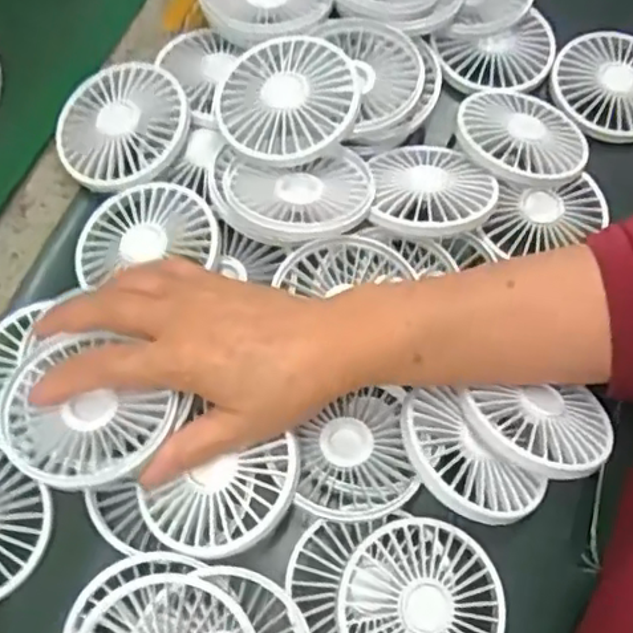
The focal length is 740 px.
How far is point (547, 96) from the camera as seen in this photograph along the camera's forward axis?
1.664 feet

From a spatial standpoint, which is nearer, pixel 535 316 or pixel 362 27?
pixel 535 316

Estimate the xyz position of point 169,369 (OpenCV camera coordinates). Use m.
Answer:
(-0.069, 0.025, 0.345)

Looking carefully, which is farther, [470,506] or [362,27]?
[362,27]

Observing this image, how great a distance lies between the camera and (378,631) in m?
0.358

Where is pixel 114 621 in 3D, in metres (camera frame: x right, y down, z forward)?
(-0.098, 0.148, 0.351)

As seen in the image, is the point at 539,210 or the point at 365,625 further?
the point at 539,210

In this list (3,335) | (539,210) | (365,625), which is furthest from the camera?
(539,210)

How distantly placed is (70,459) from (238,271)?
0.490 feet

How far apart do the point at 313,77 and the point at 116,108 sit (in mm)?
127

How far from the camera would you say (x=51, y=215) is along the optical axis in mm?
464

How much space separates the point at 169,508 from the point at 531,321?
21.1cm

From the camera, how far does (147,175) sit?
45.9 cm

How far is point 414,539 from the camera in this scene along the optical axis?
0.386 metres

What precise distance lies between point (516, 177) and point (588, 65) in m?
0.118

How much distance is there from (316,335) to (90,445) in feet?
0.409

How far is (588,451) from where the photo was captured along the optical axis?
377 millimetres

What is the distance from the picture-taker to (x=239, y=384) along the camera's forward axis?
34.6cm

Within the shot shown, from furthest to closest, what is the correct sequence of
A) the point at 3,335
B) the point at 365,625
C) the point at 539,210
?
the point at 539,210, the point at 3,335, the point at 365,625

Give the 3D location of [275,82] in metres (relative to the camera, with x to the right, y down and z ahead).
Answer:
(-0.025, -0.139, 0.446)

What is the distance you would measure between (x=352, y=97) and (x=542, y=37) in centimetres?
17.3

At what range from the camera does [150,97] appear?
18.54 inches

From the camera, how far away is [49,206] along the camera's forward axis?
46.8 cm
